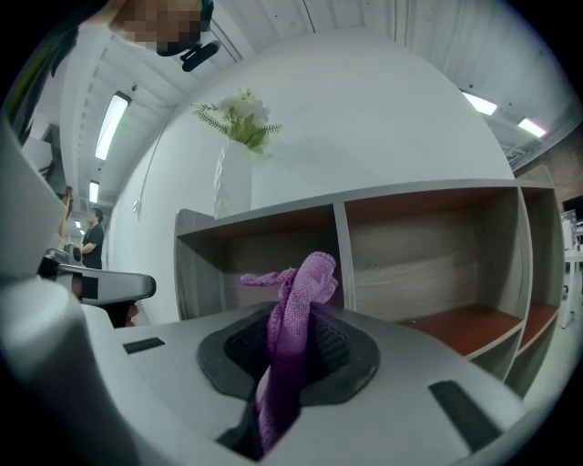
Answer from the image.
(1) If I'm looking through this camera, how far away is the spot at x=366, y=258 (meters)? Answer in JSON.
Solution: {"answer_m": 0.233}
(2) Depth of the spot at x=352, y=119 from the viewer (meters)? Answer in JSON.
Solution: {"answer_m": 0.280}
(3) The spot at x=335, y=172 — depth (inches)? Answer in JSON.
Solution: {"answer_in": 10.9}
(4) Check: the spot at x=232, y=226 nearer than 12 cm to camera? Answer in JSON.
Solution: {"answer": false}
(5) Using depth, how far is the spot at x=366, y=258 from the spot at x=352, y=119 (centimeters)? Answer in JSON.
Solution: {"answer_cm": 34.5}
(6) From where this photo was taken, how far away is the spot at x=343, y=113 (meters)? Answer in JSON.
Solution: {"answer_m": 0.290}
